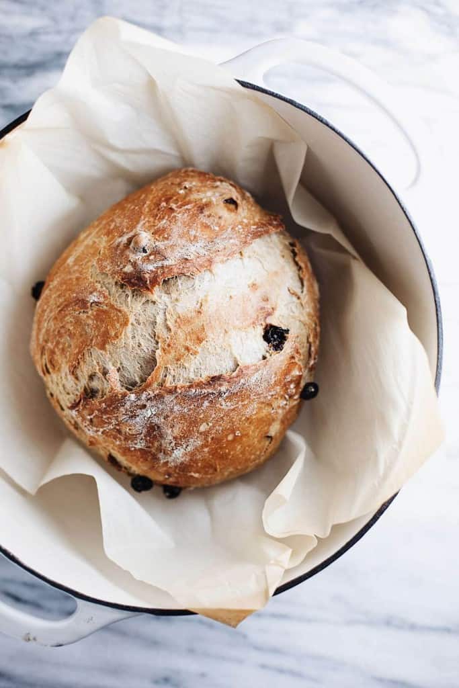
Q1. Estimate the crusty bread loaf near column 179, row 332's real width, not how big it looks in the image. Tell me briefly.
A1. Approximately 177 millimetres.

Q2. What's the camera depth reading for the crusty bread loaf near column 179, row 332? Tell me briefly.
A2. Close to 591 millimetres.

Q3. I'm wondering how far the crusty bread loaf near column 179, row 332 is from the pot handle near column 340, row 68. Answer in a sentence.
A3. My estimate is 168 millimetres.

